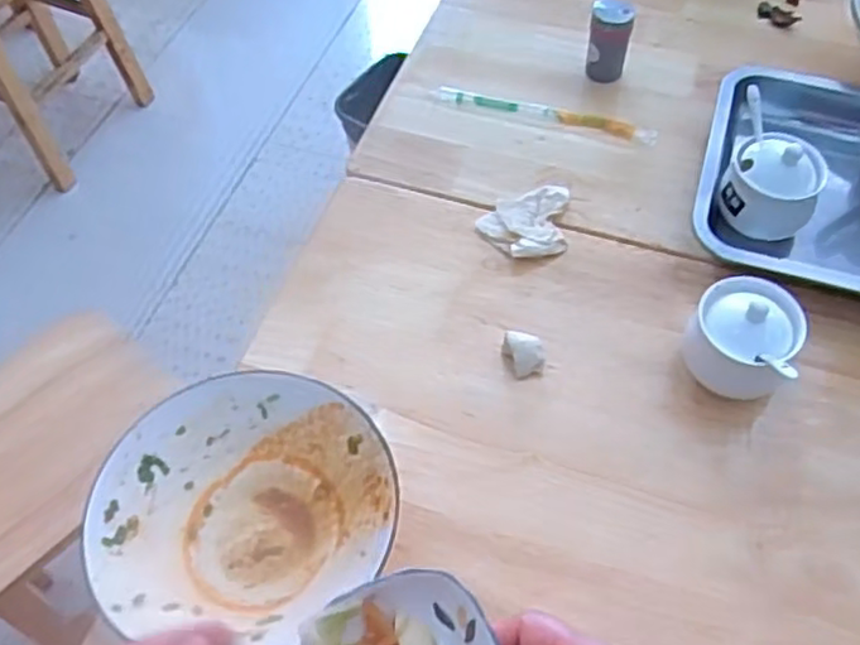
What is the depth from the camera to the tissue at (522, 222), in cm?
77.5
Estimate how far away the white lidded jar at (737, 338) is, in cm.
65.4
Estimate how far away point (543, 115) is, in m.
0.865
